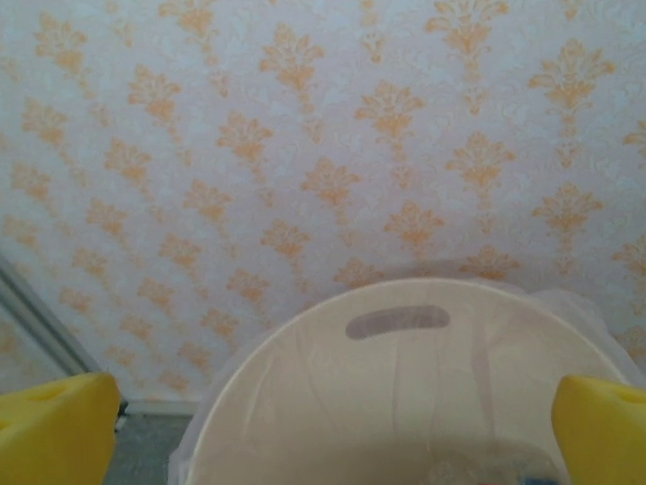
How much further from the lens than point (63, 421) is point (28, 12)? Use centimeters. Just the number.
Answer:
31.1
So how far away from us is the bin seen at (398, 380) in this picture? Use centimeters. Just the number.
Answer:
40.5
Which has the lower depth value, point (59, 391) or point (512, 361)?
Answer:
point (59, 391)
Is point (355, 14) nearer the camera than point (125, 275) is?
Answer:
yes
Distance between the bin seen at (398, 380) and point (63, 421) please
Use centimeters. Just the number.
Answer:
36.1
